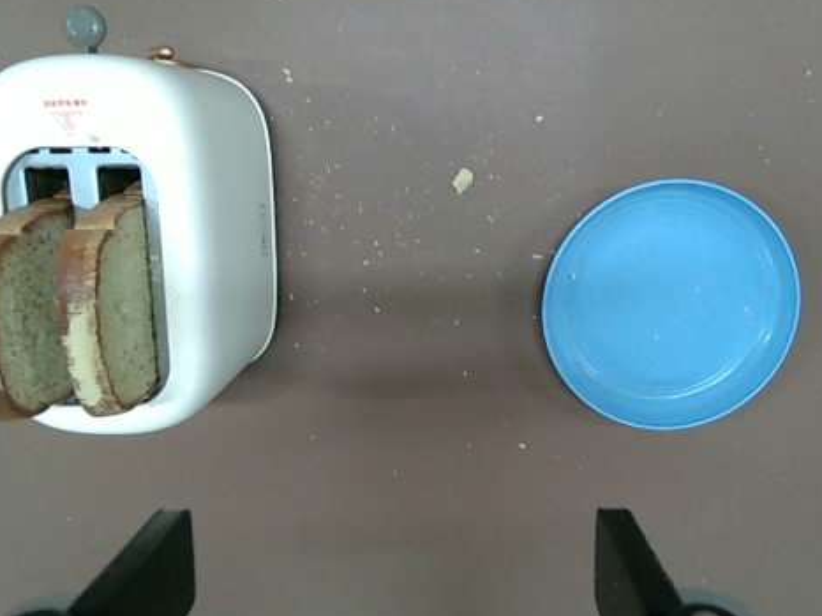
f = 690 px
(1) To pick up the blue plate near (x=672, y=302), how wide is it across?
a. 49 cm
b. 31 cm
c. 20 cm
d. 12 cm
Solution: c. 20 cm
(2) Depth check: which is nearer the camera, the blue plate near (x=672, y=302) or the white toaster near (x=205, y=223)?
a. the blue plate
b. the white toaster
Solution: b. the white toaster
